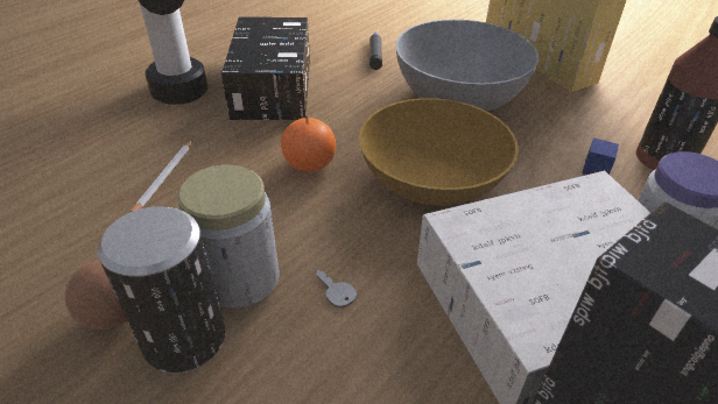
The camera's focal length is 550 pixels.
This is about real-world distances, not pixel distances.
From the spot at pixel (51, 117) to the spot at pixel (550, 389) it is 26.3 in.
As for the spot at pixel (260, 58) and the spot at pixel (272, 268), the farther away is the spot at pixel (260, 58).
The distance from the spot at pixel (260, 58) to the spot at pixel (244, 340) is 14.8 in.
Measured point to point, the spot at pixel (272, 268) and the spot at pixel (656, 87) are 25.0 in apart.
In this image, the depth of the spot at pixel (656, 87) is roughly 31.1 in.
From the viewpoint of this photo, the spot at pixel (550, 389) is 12.2 in away.
